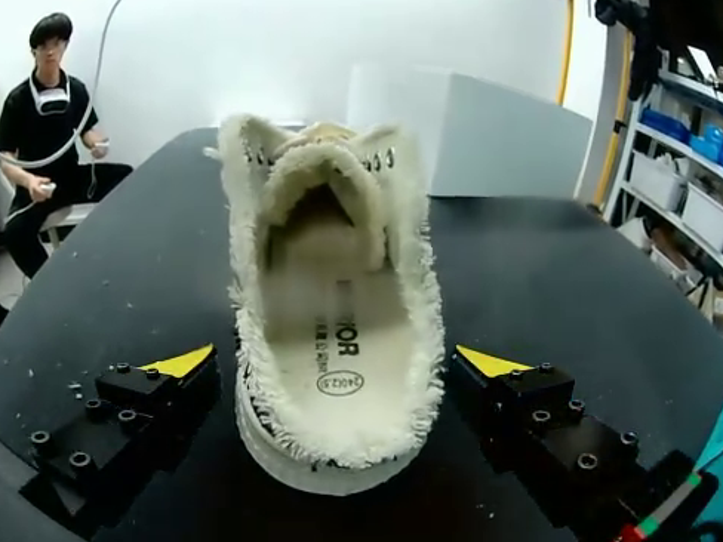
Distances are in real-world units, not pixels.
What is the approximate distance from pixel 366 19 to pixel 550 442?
1637mm

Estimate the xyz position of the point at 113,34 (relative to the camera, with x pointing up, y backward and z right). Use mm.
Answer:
(1135, -820, -1201)

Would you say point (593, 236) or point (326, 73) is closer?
point (593, 236)

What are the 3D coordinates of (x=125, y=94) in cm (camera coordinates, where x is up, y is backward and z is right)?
(86.4, -104.1, -117.3)

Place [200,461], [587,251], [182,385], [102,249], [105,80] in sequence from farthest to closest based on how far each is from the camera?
[105,80] → [587,251] → [102,249] → [200,461] → [182,385]

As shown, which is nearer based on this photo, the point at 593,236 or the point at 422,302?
the point at 422,302

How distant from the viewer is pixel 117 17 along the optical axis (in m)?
0.77

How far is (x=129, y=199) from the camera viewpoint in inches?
10.36

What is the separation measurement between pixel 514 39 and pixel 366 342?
76.48 inches

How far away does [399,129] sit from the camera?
0.421 ft

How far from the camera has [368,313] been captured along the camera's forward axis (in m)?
0.14

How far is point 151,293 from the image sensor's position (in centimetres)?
16.3

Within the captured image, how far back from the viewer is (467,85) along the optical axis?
26.8 centimetres

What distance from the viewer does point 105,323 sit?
135mm

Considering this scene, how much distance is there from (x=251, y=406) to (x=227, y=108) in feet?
5.17

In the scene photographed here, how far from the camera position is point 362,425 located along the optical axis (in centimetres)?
8.7

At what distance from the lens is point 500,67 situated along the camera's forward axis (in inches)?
53.10

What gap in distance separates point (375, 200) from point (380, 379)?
7.6 cm

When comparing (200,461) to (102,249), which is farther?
(102,249)

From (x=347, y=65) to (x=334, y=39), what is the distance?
6.02 inches

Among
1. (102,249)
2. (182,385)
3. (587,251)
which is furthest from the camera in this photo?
(587,251)

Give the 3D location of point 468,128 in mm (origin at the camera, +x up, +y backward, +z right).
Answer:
(151, -300, 120)

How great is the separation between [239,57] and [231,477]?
1580 millimetres
